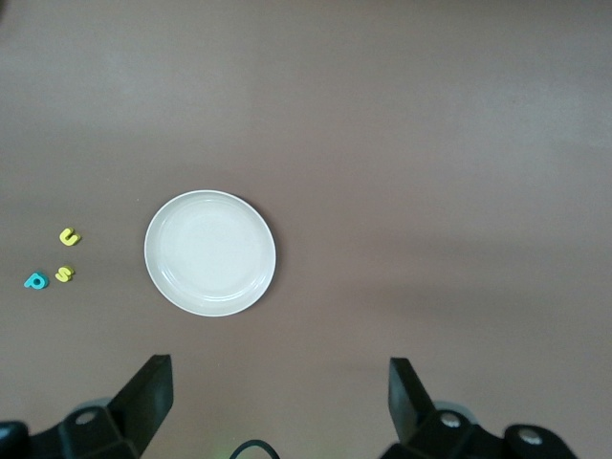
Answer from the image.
The direct distance between the point at column 123, row 319 and the empty beige plate seen at column 211, row 253 works out to 19.4 cm.
The direct distance between the point at column 249, row 403 and the point at column 278, row 432 works out to 7.9 cm.
The direct distance between the point at column 211, row 290 and the point at column 55, row 64 works out to 39.6 cm.
The direct distance between the point at column 420, row 23 and the point at column 515, row 232 works out to 34.1 cm.
From the lens, the point at column 420, row 23 is about 50.7 cm away.
The depth at the empty beige plate seen at column 211, row 253 is 57.8 cm.
In camera coordinates, the point at column 515, row 232 has a depth of 57.2 cm.
